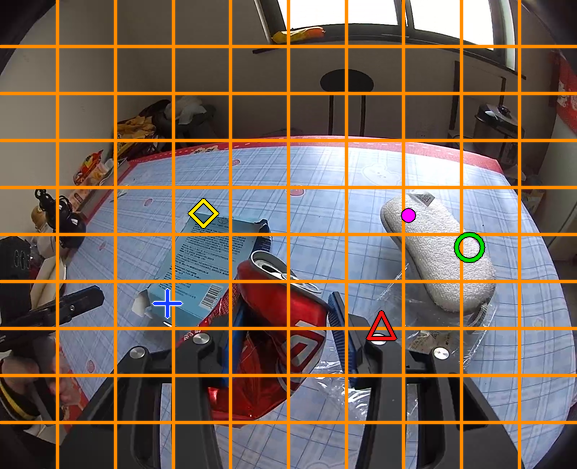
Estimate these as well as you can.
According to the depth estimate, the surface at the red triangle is 0.189 m from the camera.
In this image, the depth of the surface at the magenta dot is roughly 0.210 m.
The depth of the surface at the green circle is 0.167 m.
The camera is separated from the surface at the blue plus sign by 0.222 m.
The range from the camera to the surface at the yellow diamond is 0.358 m.
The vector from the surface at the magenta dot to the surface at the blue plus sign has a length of 0.285 m.
